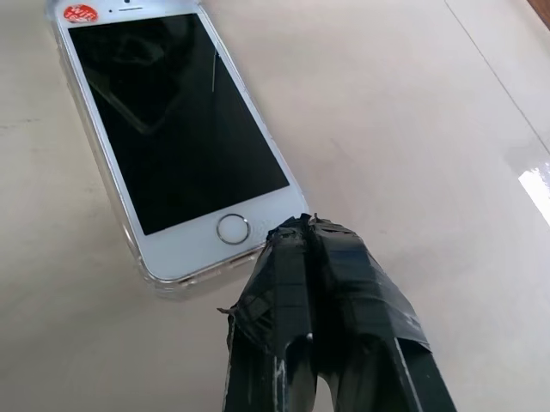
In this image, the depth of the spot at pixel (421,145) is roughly 16 cm.
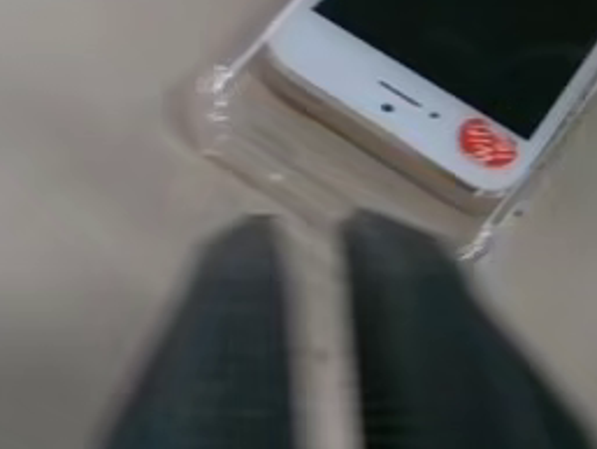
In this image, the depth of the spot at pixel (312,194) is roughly 16 cm.
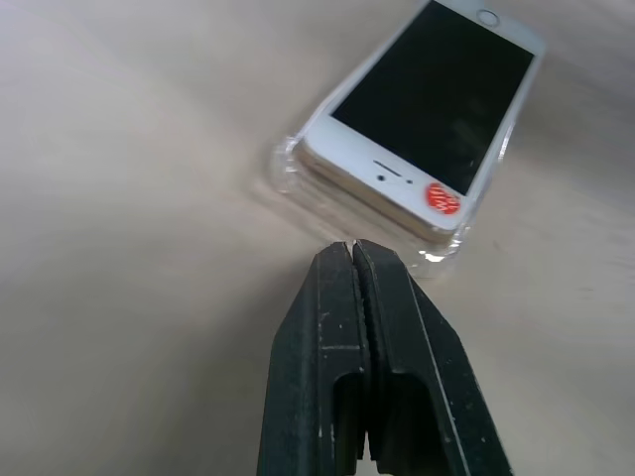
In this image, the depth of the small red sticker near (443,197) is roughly 11 cm.
